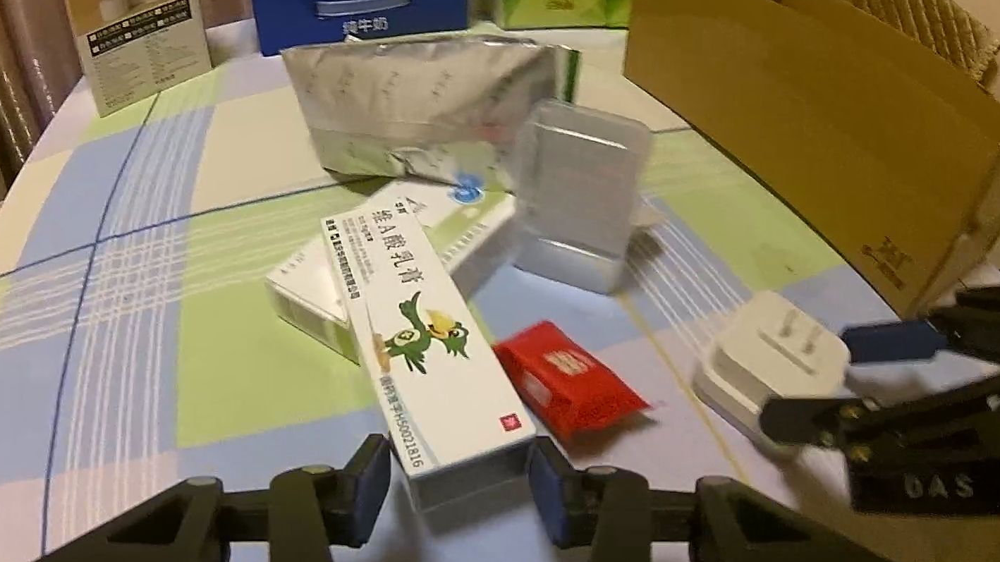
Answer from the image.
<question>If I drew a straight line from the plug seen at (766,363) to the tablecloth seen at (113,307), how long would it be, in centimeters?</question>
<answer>It's about 33.0 cm.</answer>
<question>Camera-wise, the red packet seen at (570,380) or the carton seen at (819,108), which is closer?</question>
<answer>The red packet is closer to the camera.</answer>
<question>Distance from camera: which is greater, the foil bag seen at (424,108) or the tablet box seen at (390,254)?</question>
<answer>The foil bag lies farther out.</answer>
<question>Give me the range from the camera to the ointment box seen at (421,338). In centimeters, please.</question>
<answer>The ointment box seen at (421,338) sits about 16.5 cm away.</answer>
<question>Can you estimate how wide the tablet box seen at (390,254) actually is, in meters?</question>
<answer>Maybe 0.038 m.</answer>
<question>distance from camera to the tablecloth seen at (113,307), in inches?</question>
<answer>Roughly 9.9 in.</answer>
